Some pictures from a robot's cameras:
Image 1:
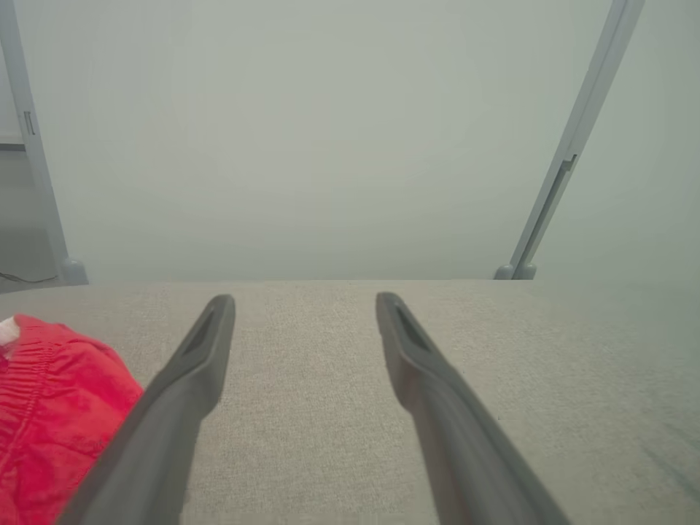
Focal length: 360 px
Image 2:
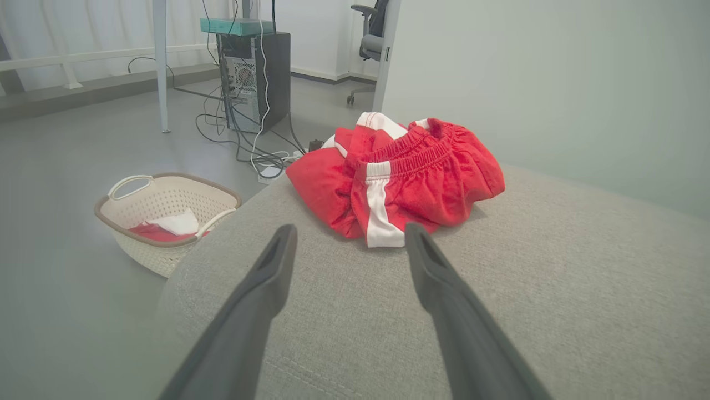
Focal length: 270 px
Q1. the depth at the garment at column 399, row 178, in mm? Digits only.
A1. 259

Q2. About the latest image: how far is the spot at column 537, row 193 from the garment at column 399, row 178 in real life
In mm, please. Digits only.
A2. 262

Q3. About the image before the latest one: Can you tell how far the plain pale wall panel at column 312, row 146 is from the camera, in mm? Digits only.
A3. 615

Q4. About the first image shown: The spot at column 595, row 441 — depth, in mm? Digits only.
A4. 288

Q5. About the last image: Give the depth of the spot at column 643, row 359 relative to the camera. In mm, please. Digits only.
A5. 194

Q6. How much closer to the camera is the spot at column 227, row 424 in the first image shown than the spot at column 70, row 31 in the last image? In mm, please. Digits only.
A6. 1146

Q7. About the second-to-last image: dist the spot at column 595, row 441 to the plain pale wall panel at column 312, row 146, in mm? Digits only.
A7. 533

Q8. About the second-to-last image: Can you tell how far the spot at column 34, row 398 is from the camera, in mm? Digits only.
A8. 149

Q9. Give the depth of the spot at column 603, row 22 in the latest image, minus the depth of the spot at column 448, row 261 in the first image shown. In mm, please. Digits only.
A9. -283

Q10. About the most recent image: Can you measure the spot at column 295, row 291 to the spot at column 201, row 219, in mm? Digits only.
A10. 642

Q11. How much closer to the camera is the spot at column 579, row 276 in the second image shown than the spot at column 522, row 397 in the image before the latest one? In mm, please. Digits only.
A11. 59

